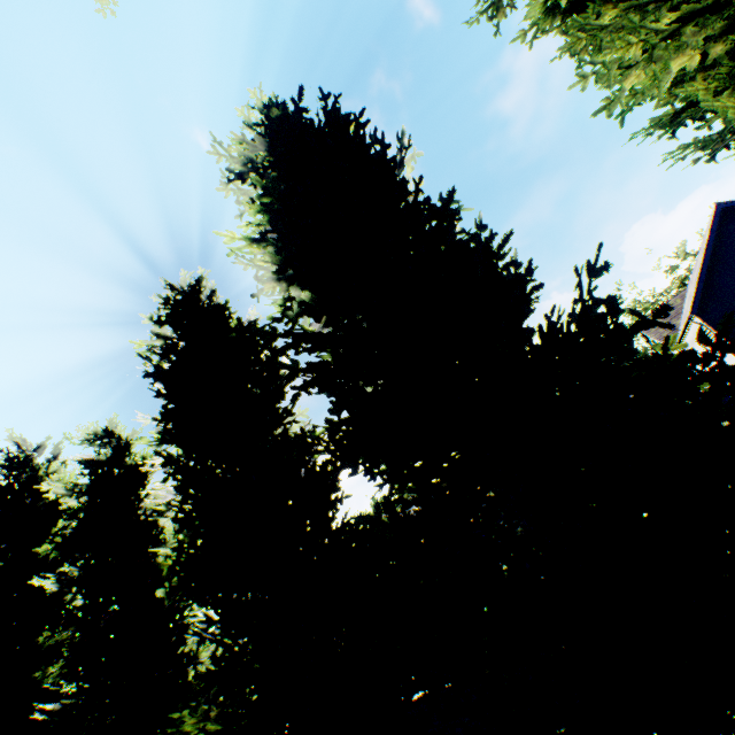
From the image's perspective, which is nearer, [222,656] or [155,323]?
[222,656]

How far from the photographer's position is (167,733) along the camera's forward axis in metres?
5.34

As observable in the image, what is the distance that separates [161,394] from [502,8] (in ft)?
35.2

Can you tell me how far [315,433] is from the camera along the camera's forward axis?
7852 mm

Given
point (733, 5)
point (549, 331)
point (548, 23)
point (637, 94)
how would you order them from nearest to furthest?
point (549, 331) < point (733, 5) < point (637, 94) < point (548, 23)

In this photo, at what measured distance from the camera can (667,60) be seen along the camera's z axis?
4918 mm

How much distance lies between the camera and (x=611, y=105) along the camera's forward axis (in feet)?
20.6

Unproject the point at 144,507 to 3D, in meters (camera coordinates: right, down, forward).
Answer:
(-6.58, 4.11, 10.83)

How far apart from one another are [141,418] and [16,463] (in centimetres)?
960

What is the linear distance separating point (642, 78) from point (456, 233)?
3930 mm

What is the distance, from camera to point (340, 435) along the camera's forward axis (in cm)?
453

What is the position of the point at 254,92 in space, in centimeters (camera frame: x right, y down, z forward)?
(-238, -579, 774)

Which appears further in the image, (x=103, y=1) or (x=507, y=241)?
(x=103, y=1)

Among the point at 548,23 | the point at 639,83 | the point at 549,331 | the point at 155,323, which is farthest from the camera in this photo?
the point at 155,323

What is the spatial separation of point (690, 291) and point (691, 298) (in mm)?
4716

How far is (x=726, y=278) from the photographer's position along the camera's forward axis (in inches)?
864

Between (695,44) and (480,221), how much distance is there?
3.26 m

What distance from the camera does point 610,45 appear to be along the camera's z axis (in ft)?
17.9

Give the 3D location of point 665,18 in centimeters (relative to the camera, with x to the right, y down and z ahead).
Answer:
(372, -435, 458)

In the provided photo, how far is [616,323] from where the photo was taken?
9.39 feet

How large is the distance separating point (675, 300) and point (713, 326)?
1572 cm

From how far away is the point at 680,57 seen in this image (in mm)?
4852

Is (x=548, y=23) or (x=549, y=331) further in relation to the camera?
(x=548, y=23)
